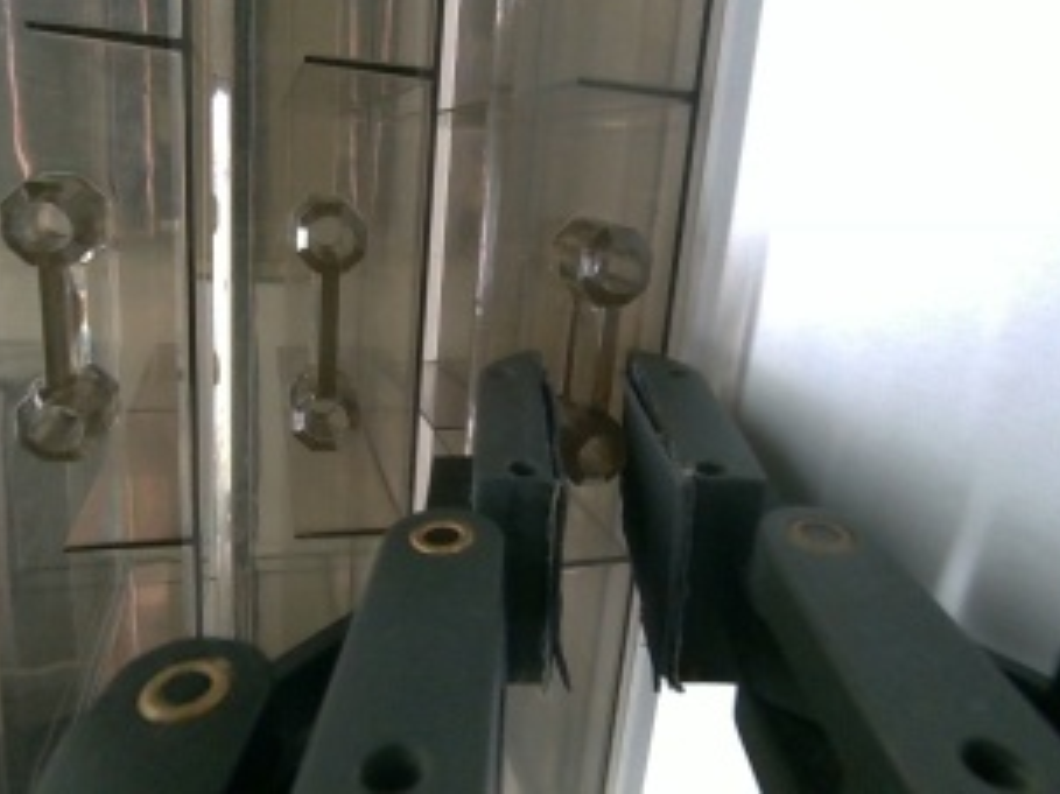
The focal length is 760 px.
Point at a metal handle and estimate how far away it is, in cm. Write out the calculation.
Location: (54, 211)
Edge pixels: (51, 172), (68, 459)
Span in pixels = sqrt((68 - 51)^2 + (459 - 172)^2) = 288 px
Real span: about 3.1 cm
Depth = focal length * real span / span in pixels = 760 * 3.1 / 288 = 8.2 cm
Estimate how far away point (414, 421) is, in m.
0.099
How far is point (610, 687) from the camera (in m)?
0.124
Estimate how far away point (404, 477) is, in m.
0.101
